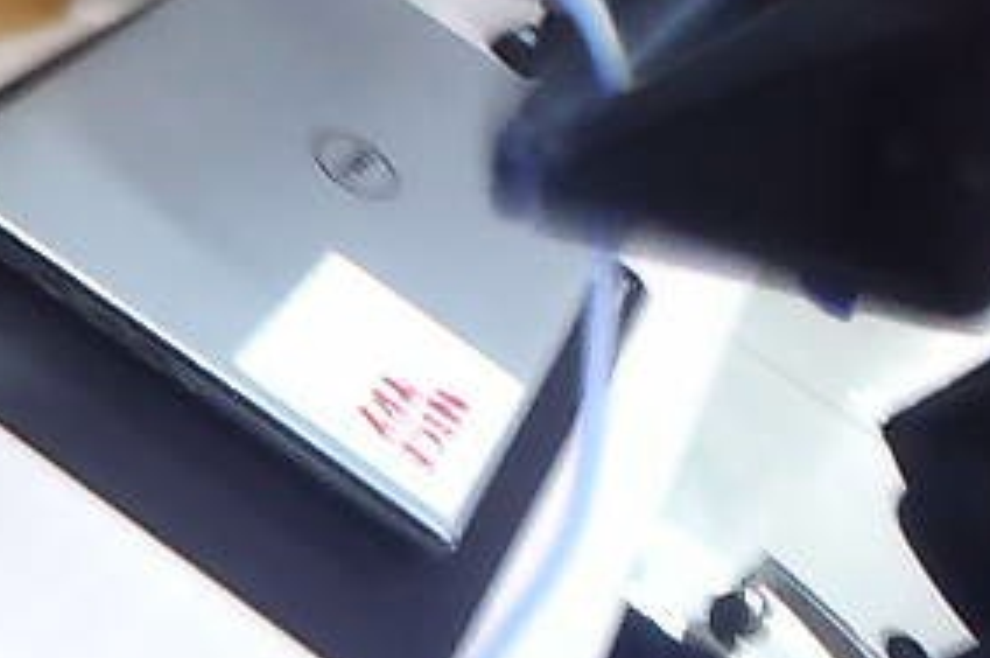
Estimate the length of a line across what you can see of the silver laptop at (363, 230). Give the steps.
Actual span ≈ 23.0 cm
Edges: (94, 47), (554, 360)
Span in the image = √((554 − 94)² + (360 − 47)²) = 556 px
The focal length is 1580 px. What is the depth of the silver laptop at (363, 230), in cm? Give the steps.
Depth = focal length × actual span ÷ span in the image = 1580 × 23.0 ÷ 556 = 65.4 cm
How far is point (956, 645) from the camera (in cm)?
127.9
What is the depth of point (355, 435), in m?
0.559
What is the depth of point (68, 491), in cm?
50.0
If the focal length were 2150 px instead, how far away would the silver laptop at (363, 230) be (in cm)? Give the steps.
Depth = focal length × actual span ÷ span in the image = 2150 × 23.0 ÷ 556 = 88.9 cm
